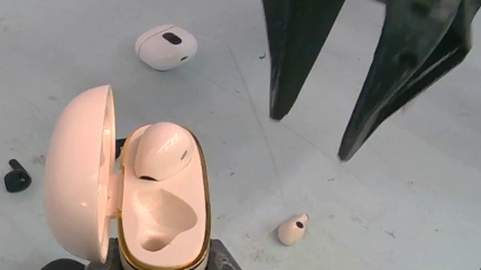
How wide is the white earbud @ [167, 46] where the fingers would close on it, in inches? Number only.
2.1

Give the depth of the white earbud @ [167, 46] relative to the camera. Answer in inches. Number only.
16.6

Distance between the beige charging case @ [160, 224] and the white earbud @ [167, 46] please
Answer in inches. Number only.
13.1

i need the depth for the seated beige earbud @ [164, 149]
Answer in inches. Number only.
4.9

